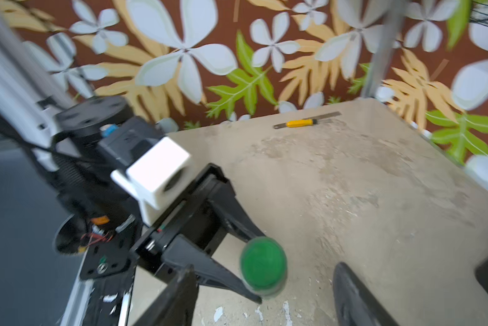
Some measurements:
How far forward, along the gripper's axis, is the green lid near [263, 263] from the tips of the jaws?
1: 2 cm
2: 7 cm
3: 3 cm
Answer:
3
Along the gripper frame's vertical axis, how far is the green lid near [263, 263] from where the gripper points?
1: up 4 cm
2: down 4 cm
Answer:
2
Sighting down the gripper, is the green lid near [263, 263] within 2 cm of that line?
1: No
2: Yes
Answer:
1
